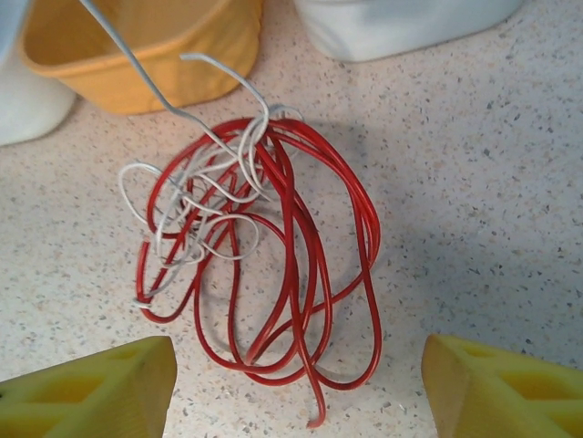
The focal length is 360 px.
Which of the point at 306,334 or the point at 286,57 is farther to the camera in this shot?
the point at 286,57

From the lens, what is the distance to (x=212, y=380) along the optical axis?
192mm

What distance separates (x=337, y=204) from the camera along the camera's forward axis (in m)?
0.21

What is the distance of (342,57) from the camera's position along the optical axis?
23.6 centimetres

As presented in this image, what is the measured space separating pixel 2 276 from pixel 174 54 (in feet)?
0.67

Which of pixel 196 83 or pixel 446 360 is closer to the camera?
pixel 446 360

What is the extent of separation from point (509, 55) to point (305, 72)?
0.420ft

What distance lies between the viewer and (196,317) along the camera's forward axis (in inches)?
7.91

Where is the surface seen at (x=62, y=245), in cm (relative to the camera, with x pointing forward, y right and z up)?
(25.2, -16.5, -1.6)

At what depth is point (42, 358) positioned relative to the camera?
0.735ft

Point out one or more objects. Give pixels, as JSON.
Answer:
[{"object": "red cable", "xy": [301, 265]}, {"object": "thin white cable", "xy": [196, 210]}]

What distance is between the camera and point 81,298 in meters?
0.23

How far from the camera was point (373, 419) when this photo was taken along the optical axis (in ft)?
0.55

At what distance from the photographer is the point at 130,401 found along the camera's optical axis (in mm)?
71

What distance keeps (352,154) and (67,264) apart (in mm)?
206

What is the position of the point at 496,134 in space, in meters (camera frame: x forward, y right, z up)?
(0.200, 0.115, 0.050)

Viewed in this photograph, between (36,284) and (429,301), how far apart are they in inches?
10.09

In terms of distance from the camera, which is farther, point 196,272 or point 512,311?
point 196,272
